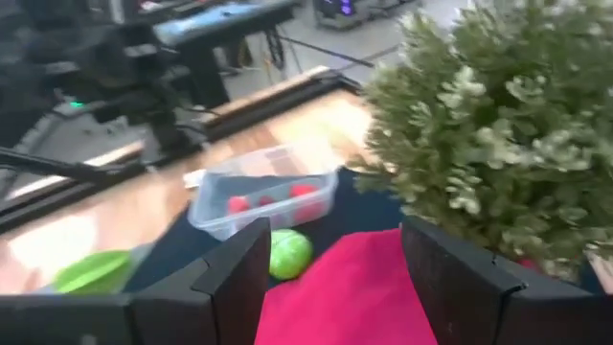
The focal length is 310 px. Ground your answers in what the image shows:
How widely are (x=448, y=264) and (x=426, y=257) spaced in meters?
0.011

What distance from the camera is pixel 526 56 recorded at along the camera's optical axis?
0.151m

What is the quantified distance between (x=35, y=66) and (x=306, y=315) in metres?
0.356

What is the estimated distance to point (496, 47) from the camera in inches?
6.20

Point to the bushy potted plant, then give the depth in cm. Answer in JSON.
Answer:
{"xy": [498, 134], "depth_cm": 14.3}

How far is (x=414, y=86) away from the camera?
7.30 inches

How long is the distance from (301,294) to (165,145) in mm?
429

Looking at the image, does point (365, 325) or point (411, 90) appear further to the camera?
point (365, 325)

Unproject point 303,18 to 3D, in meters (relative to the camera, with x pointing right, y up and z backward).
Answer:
(-0.073, 2.222, -4.420)

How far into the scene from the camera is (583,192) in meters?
0.146

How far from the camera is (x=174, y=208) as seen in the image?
464mm

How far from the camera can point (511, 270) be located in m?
0.066

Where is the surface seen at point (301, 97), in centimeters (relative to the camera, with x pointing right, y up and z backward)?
(-1.5, 16.1, -64.9)

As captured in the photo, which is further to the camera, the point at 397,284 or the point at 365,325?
the point at 397,284

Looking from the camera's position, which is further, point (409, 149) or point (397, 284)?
point (397, 284)

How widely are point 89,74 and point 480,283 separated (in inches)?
15.49

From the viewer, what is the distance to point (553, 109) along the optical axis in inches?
5.53

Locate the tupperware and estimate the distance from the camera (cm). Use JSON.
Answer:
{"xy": [268, 192], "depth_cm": 43.9}

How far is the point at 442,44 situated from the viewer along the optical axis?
172mm
